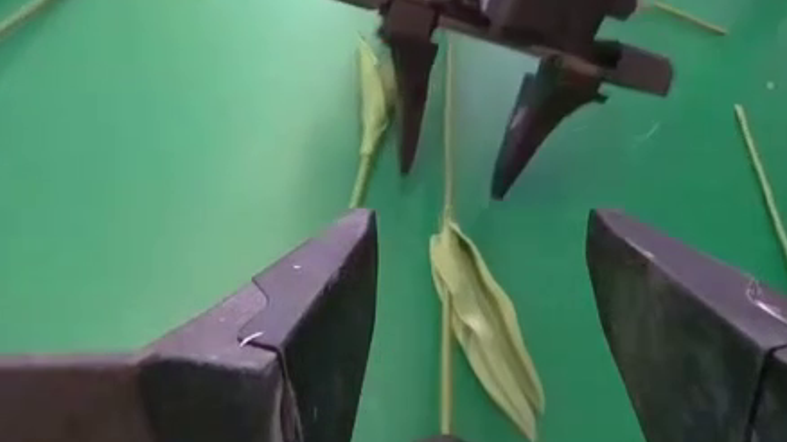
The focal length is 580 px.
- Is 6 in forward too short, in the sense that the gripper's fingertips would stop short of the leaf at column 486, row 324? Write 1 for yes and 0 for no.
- 0
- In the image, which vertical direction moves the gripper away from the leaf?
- Up
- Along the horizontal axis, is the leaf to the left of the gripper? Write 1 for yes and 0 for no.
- 0
